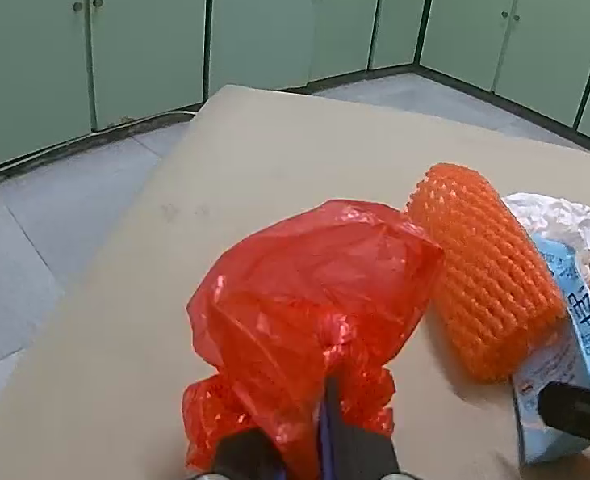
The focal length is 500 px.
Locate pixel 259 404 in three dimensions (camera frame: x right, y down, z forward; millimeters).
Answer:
(-8, 36, 104)

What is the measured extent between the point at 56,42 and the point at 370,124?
45.12 inches

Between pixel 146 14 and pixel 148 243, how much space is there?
4.424ft

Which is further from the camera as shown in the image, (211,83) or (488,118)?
(488,118)

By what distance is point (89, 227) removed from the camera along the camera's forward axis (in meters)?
1.144

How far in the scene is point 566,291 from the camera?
203 mm

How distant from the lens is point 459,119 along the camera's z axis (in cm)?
204.9

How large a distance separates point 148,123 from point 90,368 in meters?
1.530

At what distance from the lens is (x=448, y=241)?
248mm

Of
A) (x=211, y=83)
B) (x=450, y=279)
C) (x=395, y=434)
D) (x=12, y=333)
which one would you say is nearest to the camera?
(x=395, y=434)

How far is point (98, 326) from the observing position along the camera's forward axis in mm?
228

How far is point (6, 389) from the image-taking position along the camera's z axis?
19.1cm

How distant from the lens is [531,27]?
6.626 ft

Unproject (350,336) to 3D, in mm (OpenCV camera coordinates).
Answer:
(14, 24, 124)

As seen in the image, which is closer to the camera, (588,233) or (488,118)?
(588,233)

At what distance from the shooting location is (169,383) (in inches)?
8.11

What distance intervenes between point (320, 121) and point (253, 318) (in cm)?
36.5

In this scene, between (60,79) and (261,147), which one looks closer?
(261,147)

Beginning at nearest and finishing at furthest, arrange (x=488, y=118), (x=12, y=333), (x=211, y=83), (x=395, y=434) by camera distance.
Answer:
(x=395, y=434) → (x=12, y=333) → (x=211, y=83) → (x=488, y=118)

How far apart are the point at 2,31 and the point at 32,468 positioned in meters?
1.310

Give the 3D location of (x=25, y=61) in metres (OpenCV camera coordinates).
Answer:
(-0.746, -0.507, 1.169)

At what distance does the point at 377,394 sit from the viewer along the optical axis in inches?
4.76

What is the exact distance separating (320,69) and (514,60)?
3.196 feet
